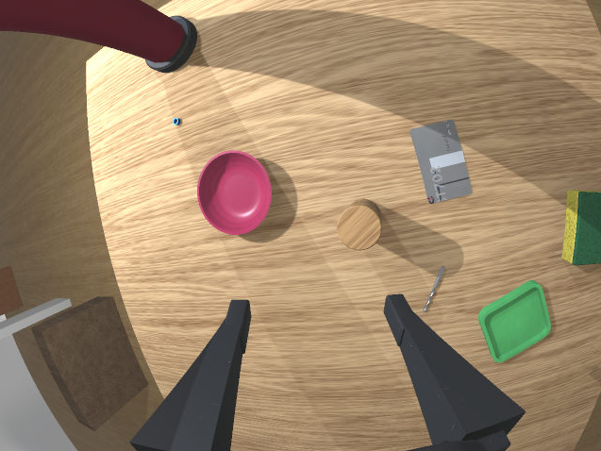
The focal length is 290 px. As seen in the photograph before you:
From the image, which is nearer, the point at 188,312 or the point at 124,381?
the point at 188,312

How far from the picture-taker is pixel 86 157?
1.278 m

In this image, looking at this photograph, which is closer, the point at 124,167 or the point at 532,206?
the point at 532,206

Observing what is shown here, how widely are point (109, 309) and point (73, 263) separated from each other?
469 mm

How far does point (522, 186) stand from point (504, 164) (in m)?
0.035

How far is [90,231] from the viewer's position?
1.355 metres

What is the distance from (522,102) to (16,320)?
2.354 meters

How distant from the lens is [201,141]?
0.364 m

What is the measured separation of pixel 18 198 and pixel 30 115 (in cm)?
71.1

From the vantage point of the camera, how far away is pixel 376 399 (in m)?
0.364

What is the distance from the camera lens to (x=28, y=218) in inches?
62.92

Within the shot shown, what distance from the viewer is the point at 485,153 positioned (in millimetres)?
277

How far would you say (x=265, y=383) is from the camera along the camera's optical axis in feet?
1.337

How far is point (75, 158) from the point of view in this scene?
1.311 meters

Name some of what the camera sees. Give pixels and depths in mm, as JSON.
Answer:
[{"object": "bowl", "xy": [234, 192], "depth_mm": 359}, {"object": "cylinder", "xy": [359, 225], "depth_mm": 256}, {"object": "card", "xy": [441, 161], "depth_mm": 292}, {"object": "sponge", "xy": [583, 227], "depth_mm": 226}, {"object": "tray", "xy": [515, 321], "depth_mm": 292}]

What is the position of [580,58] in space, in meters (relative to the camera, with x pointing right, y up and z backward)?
(0.366, 0.217, -0.209)

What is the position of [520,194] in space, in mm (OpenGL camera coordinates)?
(256, 36, -272)

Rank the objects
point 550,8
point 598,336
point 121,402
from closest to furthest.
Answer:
point 550,8 → point 598,336 → point 121,402
